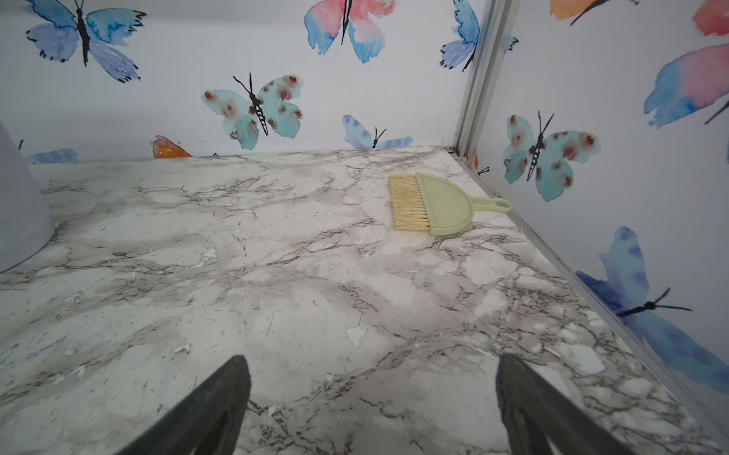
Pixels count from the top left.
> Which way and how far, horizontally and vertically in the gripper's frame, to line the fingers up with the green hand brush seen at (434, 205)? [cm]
8.2 to the right, then 3.3 down
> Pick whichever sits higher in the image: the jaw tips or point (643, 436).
the jaw tips
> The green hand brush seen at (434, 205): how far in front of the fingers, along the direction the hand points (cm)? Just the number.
23.4
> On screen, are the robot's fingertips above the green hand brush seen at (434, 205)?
no
